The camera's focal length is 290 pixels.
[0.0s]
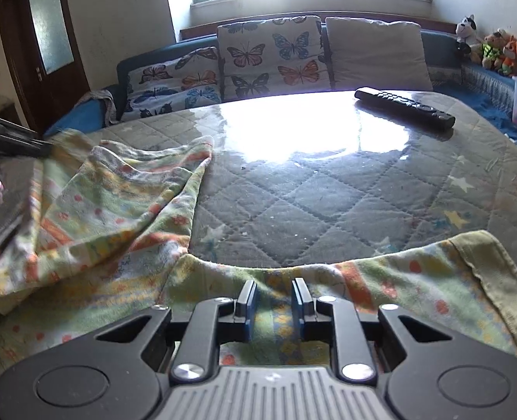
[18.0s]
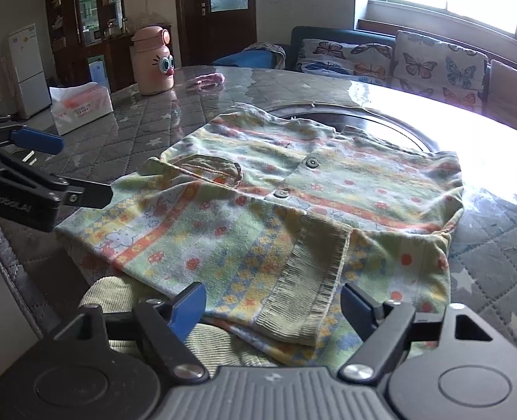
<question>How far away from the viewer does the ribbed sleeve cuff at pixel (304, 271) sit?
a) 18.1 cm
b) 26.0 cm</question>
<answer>a)</answer>
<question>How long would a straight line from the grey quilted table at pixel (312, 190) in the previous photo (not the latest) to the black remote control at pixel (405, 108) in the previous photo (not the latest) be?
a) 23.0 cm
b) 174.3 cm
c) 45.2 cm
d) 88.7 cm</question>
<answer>a)</answer>
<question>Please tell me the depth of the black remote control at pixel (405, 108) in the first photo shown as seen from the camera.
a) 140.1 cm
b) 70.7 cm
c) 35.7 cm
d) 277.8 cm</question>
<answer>c)</answer>
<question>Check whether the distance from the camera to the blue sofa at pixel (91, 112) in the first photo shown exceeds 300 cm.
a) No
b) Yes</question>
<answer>a)</answer>
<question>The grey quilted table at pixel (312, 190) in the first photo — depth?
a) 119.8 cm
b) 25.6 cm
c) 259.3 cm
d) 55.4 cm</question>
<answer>b)</answer>
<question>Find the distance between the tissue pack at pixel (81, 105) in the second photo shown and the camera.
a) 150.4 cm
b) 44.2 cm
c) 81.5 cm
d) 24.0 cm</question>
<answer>b)</answer>
